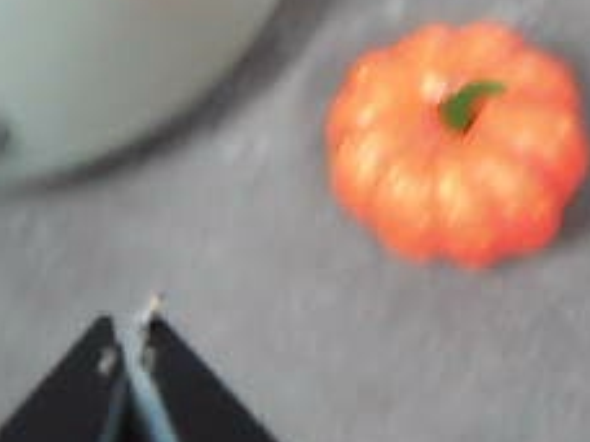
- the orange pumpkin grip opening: 8.0 cm
